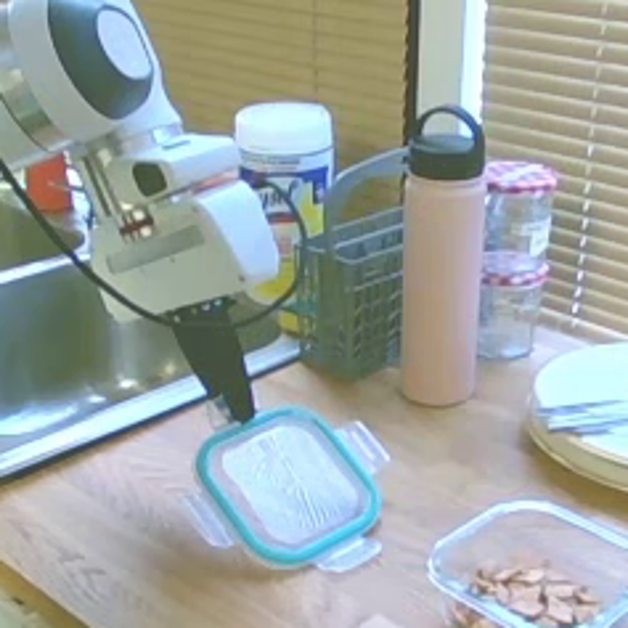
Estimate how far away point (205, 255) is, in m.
0.735
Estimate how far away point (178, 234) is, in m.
0.751
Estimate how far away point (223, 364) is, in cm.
80.0
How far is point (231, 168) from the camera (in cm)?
72.7
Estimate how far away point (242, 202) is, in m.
0.717
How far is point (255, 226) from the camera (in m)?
0.720
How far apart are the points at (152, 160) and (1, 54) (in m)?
0.118
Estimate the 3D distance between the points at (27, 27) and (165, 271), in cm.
20.5
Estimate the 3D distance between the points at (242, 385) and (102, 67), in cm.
26.5
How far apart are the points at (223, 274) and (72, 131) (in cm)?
13.7
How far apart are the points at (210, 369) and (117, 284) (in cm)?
11.1
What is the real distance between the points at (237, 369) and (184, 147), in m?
0.174
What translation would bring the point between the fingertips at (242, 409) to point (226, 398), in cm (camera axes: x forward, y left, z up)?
-1.1, 1.1, 0.8
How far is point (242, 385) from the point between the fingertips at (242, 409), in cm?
2.2
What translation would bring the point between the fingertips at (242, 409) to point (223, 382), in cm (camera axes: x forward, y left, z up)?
-1.9, 1.2, 2.0
